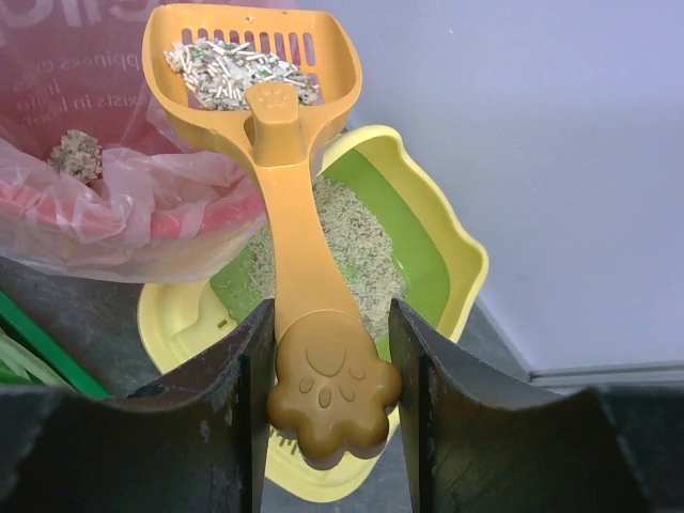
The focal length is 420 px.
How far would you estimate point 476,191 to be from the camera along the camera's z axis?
0.631 meters

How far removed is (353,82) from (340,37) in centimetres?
3.9

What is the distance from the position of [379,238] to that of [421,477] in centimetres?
50.0

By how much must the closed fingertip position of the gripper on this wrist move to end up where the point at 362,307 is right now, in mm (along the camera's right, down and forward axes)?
(33, 48, 405)

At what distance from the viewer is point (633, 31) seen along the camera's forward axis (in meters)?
0.425

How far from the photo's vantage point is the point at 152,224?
0.206m

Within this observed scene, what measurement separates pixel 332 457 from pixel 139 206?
0.153 meters

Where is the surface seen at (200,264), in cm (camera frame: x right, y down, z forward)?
(-8.3, 0.4, 24.9)

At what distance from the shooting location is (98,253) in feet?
0.693

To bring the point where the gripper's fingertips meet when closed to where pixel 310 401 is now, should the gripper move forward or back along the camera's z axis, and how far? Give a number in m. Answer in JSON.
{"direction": "back", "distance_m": 0.040}

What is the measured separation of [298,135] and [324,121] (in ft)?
0.089

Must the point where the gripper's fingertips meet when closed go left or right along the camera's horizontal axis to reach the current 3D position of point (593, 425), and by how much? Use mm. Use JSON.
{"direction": "right", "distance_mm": 26}

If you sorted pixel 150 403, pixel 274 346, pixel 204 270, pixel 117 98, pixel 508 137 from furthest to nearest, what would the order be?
pixel 508 137, pixel 117 98, pixel 204 270, pixel 274 346, pixel 150 403

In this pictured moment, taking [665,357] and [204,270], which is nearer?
[204,270]

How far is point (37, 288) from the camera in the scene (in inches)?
13.99

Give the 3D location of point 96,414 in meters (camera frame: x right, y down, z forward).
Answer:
(-0.024, 0.016, 0.041)

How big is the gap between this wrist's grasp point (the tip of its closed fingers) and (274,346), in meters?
0.027

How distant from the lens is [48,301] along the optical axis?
35.8 cm

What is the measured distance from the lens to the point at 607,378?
0.679 m

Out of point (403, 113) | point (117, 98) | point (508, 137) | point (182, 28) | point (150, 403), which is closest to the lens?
point (150, 403)

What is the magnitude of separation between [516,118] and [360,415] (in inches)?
20.88

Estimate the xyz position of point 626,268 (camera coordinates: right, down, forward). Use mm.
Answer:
(400, 16, 576)

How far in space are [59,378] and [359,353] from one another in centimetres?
27.7

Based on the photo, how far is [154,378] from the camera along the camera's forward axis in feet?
1.278

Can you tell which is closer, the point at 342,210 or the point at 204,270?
the point at 204,270

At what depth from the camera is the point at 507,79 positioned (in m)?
0.514

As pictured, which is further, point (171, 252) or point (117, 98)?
point (117, 98)
